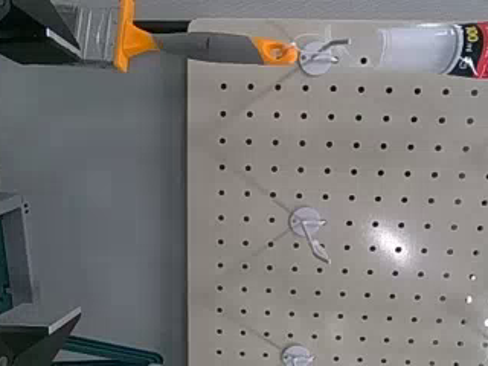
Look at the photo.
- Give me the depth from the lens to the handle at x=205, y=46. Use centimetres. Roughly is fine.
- Somewhere near 26 centimetres.
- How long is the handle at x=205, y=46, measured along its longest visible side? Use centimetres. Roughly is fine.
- around 11 centimetres
